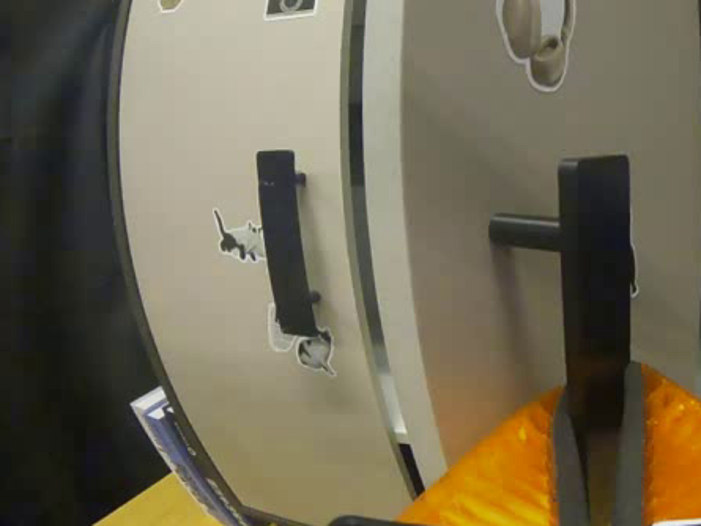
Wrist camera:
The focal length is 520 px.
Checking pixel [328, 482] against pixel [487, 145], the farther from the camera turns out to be pixel [328, 482].
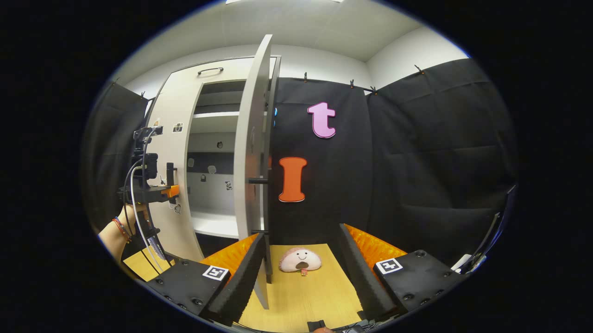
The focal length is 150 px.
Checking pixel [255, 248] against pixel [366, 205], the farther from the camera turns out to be pixel [366, 205].
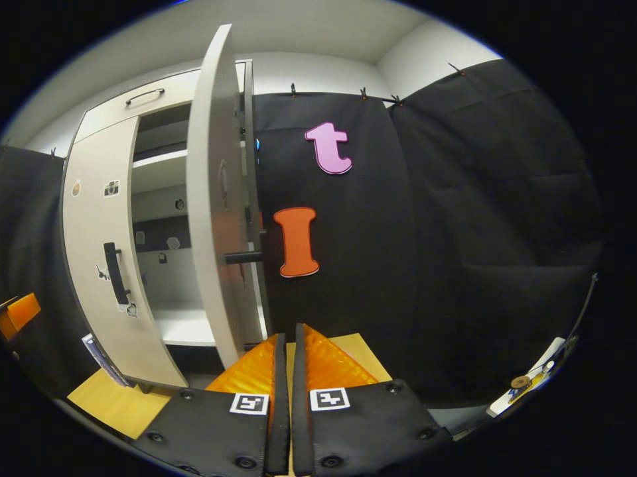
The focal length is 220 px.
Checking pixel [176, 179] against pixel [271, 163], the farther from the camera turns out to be pixel [271, 163].
